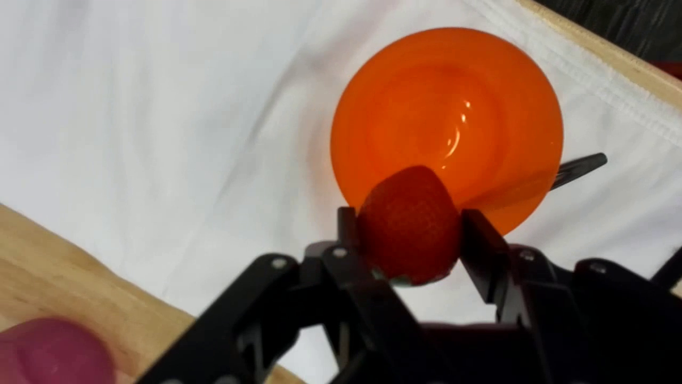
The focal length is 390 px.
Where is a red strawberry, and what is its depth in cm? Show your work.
Location: (411, 216)
Endpoints: (378, 184), (442, 278)
Size in the image = √((442 - 378)² + (278 - 184)²) = 114 px
Physical size ≈ 4.6 cm
Depth = focal length · physical size / size in the image = 390 · 4.6 / 114 = 15.7 cm
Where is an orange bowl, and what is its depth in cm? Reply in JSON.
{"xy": [442, 96], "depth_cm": 22.4}
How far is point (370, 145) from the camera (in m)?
0.226
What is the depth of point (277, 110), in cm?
25.4
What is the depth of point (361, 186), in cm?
22.1
